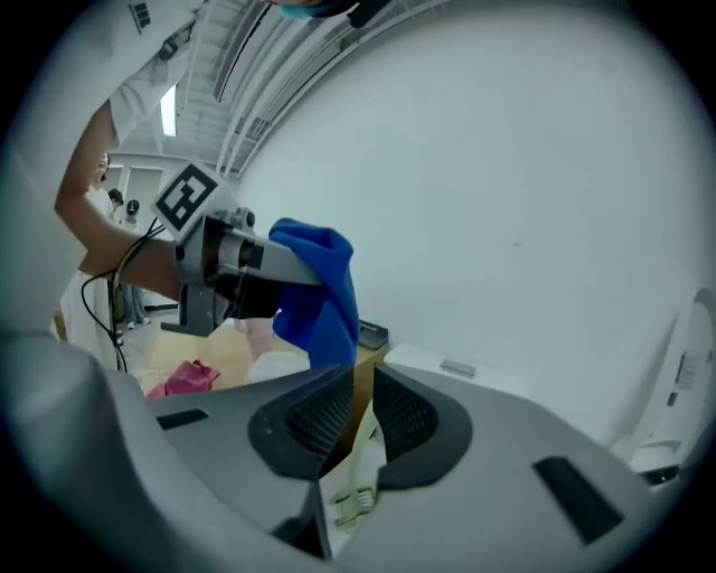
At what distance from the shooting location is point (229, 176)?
2468 mm

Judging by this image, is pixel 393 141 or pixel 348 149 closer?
pixel 393 141

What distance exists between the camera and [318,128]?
962mm

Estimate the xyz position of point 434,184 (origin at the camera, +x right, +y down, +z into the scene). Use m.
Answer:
(0.264, -0.347, 0.523)

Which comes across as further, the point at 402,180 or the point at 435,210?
the point at 402,180

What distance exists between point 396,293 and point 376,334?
0.623 feet

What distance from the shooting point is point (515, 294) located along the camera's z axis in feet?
1.26

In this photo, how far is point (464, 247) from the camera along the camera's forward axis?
0.48 meters

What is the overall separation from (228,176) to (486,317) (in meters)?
4.17

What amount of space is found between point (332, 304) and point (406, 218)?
554 millimetres

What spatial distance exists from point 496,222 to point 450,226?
14.5cm

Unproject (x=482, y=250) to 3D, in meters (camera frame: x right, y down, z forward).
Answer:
(0.371, -0.096, 0.443)

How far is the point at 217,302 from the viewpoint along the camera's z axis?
15.0cm

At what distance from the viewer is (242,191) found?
2294 mm

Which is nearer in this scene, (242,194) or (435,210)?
(435,210)

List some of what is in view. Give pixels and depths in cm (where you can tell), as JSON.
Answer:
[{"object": "brush", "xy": [356, 492]}, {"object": "cloth", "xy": [336, 304], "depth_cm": 15.4}]

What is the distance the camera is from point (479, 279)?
0.45 m

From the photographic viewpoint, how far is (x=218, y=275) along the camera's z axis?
0.14 metres
